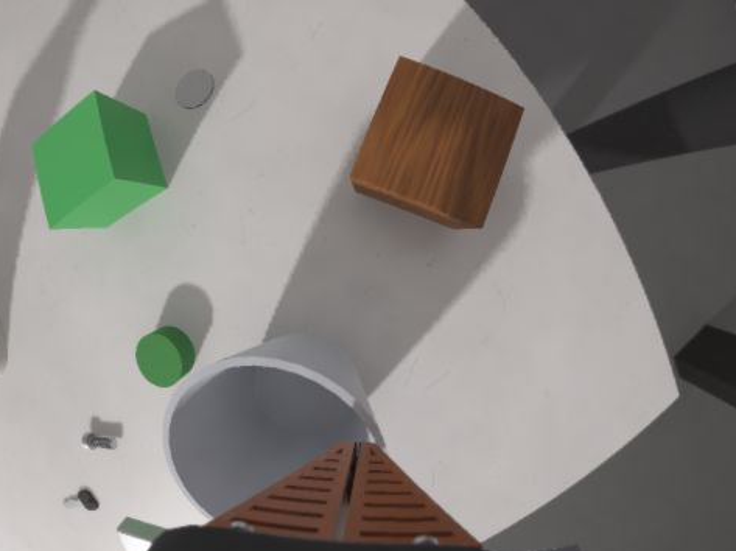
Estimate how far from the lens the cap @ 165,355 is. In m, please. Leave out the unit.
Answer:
0.175
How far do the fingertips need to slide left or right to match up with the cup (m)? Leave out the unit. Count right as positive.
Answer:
-0.059
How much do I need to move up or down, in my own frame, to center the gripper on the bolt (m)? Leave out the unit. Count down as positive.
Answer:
+0.059
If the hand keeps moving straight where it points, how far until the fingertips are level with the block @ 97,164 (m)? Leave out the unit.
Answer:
0.025
